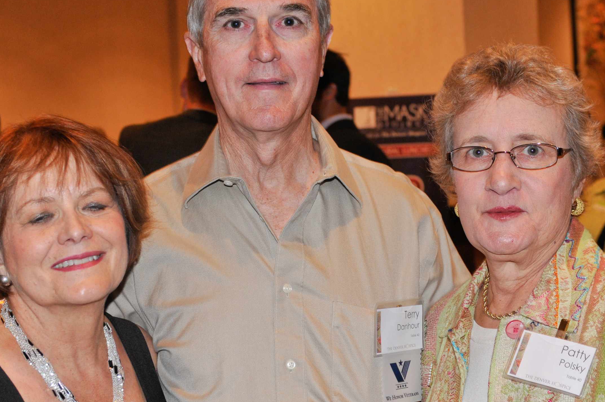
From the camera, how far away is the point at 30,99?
851 cm

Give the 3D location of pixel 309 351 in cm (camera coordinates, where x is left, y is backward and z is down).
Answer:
(-2, -177, 35)

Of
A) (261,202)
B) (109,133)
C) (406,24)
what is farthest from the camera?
(109,133)

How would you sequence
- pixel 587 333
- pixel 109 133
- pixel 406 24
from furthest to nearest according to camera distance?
pixel 109 133
pixel 406 24
pixel 587 333

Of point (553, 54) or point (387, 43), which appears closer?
point (553, 54)

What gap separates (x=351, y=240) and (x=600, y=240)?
2887 millimetres

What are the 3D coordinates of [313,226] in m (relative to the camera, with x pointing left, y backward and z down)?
(-0.03, -1.87, 0.06)

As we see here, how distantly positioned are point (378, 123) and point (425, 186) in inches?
18.6

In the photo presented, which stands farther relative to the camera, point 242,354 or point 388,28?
point 388,28

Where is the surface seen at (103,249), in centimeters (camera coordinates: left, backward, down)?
(42, -158, 10)

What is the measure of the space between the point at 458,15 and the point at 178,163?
95.7 inches

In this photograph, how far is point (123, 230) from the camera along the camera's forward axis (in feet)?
5.33

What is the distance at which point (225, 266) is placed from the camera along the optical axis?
179 cm

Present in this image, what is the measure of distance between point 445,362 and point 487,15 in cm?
282

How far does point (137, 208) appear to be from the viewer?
66.0 inches

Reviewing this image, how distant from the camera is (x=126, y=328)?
180 centimetres

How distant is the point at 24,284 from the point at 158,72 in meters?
8.62

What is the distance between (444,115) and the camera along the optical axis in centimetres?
173

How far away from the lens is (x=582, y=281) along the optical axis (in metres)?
1.57

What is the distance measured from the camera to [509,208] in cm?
160

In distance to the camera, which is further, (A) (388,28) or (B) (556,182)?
(A) (388,28)

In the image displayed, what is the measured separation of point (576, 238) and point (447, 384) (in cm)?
44

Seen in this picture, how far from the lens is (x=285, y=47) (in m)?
1.82
